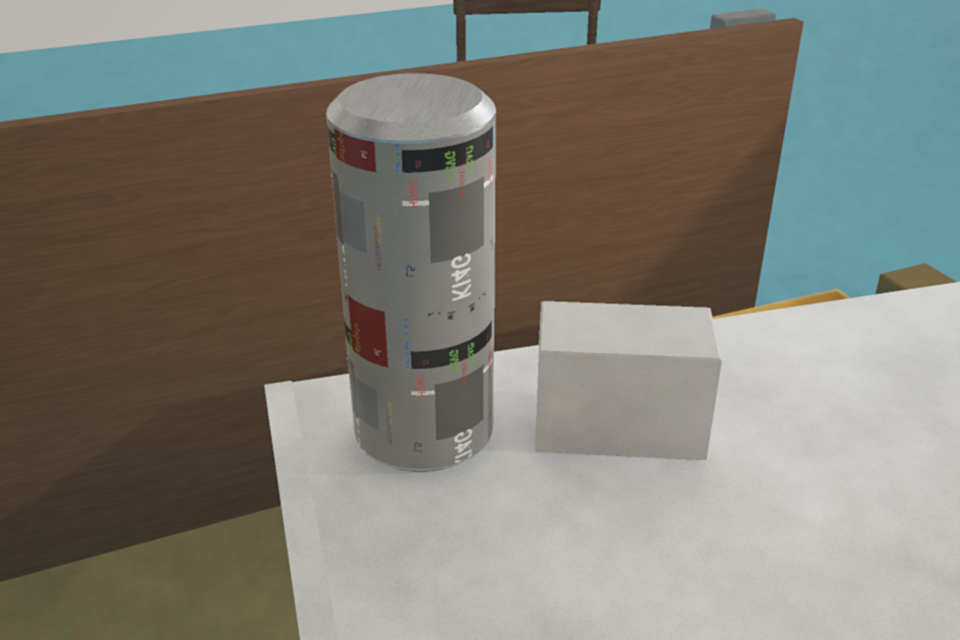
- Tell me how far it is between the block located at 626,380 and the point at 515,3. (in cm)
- 261.1 cm
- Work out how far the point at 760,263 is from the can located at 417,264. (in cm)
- 125.3 cm
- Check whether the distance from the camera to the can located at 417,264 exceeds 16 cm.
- yes
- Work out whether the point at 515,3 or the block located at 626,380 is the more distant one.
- the point at 515,3
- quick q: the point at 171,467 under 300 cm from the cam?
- yes
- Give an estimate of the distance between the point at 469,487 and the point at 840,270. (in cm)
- 268.5 cm
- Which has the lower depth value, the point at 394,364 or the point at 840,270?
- the point at 394,364
